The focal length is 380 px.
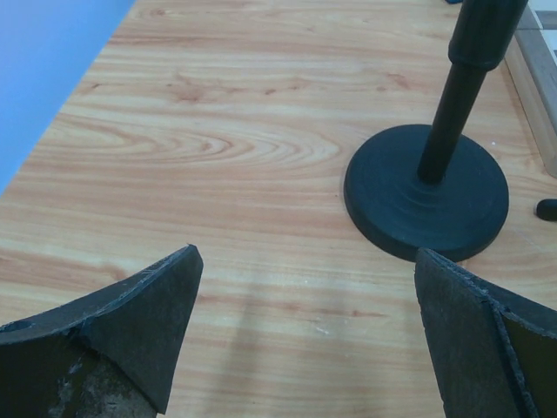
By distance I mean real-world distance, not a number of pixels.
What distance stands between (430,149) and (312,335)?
129mm

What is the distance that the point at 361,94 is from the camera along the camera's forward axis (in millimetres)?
318

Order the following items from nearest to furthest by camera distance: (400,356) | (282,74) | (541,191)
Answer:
(400,356) < (541,191) < (282,74)

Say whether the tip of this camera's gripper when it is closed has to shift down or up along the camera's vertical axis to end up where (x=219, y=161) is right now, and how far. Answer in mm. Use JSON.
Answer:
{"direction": "up", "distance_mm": 55}

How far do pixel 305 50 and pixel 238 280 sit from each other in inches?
9.36

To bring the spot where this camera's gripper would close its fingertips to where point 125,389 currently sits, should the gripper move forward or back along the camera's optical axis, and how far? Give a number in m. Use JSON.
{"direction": "back", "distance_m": 0.057}

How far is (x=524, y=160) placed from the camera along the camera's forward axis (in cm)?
26.3

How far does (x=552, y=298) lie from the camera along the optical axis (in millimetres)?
207

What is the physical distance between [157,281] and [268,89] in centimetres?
25.6

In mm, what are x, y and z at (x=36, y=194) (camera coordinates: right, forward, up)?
(-177, 289, 10)

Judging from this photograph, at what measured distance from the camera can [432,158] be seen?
0.219 m

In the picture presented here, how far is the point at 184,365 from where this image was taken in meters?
0.210

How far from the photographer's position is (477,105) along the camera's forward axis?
29.9 centimetres

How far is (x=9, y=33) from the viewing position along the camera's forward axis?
32.8 cm

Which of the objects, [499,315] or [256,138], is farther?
[256,138]

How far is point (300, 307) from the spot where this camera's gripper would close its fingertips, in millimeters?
82

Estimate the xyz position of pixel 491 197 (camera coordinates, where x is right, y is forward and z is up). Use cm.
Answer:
(13.8, 23.2, 0.8)

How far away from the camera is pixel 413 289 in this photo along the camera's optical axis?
220 mm

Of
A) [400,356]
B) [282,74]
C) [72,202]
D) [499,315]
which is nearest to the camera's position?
[499,315]

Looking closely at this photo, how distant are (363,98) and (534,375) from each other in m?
0.279

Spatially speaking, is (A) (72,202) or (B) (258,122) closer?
(A) (72,202)

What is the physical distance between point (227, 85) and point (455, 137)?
0.687 ft

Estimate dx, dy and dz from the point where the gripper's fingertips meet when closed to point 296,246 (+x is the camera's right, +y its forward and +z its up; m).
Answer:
(0.000, 0.095, -0.005)

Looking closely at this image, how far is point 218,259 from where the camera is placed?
245mm

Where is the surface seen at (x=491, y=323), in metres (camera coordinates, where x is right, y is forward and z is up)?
(0.050, 0.083, -0.027)

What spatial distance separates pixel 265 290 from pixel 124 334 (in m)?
0.142

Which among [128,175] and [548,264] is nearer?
[548,264]
